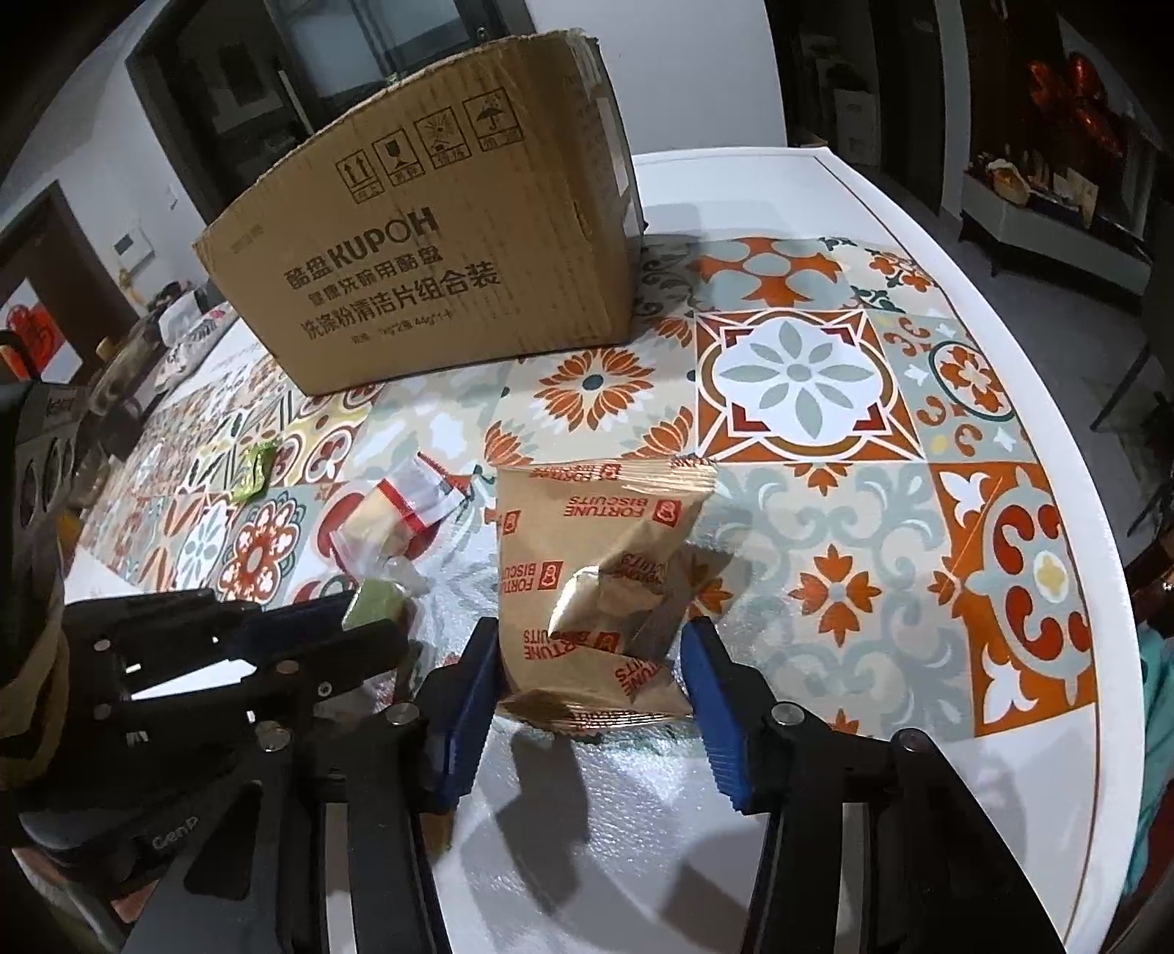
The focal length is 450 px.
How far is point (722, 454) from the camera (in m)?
0.159
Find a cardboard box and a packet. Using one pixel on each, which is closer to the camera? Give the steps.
Cardboard box: pixel (462, 220), depth ~ 15.1 cm
Packet: pixel (593, 534), depth ~ 9.9 cm
Depths: 9.9 < 15.1
Closer to the camera: packet
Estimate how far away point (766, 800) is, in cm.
6.0
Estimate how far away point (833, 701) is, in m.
0.104
